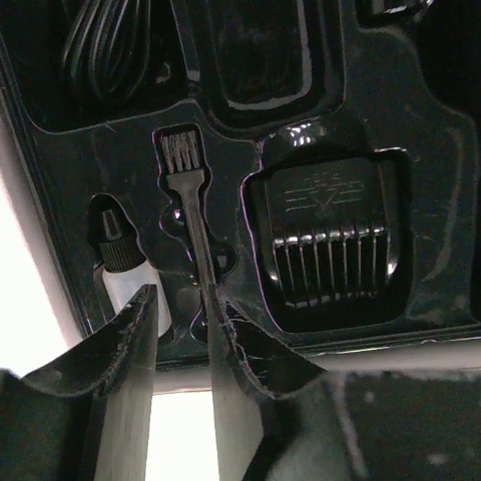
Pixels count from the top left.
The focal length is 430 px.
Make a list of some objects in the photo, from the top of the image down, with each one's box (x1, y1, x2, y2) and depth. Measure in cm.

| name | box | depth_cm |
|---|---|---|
| coiled black cable | [60, 0, 151, 107] | 15.0 |
| black cleaning brush | [157, 126, 216, 319] | 14.0 |
| black clipper comb | [251, 157, 401, 310] | 15.0 |
| small white bottle | [99, 207, 171, 337] | 15.9 |

